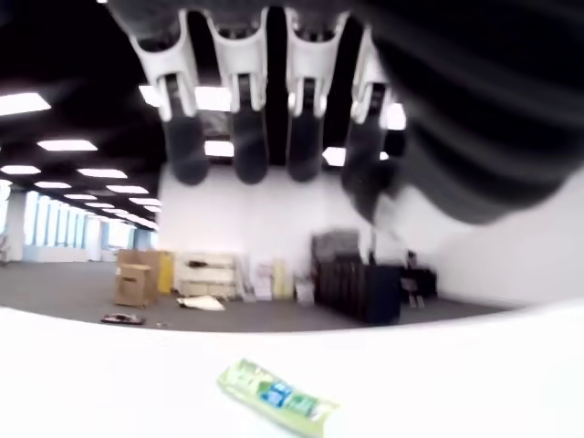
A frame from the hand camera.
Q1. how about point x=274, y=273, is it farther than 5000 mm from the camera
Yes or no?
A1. Yes.

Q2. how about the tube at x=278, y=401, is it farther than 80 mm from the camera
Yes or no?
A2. Yes.

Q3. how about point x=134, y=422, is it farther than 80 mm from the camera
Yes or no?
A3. Yes.

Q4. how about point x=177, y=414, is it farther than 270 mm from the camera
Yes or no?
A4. No.

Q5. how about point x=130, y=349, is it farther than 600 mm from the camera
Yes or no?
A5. No.

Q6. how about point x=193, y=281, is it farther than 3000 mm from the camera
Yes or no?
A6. Yes.

